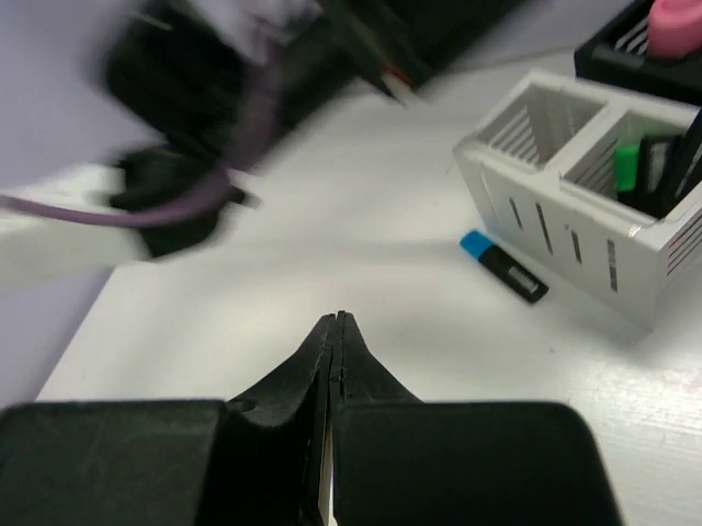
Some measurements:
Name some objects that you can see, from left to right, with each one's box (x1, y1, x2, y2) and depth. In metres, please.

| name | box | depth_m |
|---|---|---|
| white plastic basket | [454, 71, 702, 329] | 0.321 |
| black and blue marker | [460, 230, 548, 304] | 0.428 |
| black plastic tray | [575, 0, 702, 105] | 0.341 |

